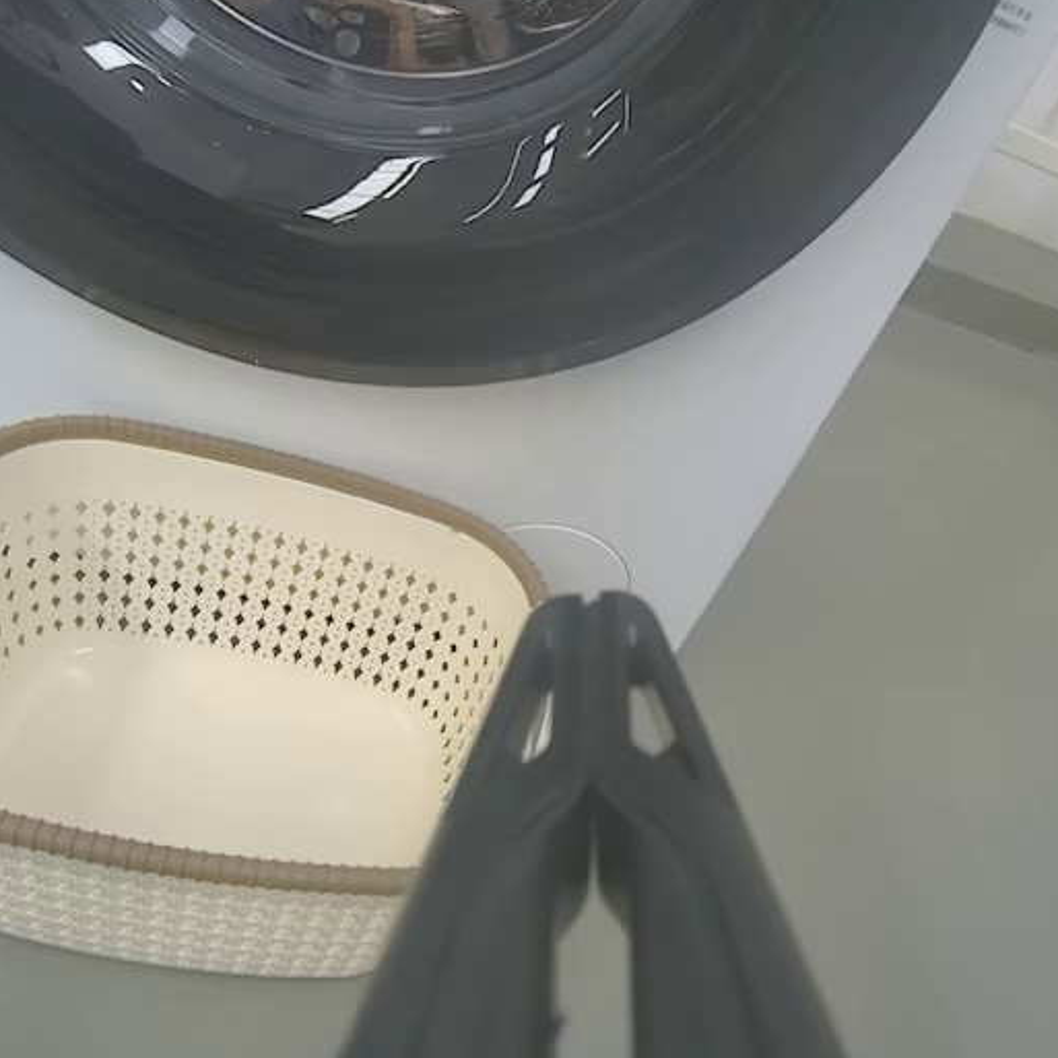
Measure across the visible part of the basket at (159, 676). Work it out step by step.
Real size ≈ 22.7 cm
Edge pixels: (91, 952), (219, 440)
Size in pixels = √((219 − 91)² + (952 − 440)²) = 528 px
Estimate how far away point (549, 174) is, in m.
0.40
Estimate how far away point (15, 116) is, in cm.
36.7
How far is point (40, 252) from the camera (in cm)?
39.0
